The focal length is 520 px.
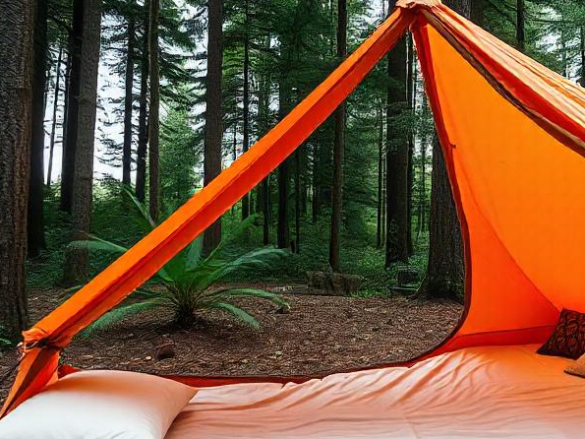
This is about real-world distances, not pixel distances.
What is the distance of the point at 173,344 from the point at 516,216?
2637 mm

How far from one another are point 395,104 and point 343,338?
446 centimetres

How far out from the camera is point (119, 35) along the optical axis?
1272 centimetres

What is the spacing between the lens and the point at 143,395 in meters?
2.25

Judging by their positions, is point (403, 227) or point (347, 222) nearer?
point (403, 227)

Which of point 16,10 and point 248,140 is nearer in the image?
point 16,10

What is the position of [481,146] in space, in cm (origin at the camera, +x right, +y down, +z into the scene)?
(127, -50, 328)

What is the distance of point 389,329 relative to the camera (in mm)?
4319

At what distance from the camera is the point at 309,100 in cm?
215

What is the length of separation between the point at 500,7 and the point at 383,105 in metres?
2.95

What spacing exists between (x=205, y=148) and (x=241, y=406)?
16.9 feet

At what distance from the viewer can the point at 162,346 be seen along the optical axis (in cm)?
398

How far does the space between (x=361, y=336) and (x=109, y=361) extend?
1757mm

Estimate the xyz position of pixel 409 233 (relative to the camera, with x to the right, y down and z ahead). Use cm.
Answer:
(222, 26, 942)

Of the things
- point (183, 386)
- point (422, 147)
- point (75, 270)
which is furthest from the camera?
point (422, 147)

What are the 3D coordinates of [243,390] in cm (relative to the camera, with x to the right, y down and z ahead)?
(-22, 88, 279)

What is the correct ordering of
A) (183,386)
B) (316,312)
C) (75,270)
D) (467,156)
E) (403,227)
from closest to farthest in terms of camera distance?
(183,386), (467,156), (316,312), (75,270), (403,227)

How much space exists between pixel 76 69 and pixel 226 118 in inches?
139

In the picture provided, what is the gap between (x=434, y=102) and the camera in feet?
10.5

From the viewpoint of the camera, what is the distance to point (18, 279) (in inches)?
148

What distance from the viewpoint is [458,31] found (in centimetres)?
206

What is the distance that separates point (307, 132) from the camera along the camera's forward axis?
2.14 m

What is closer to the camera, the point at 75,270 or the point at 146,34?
the point at 75,270
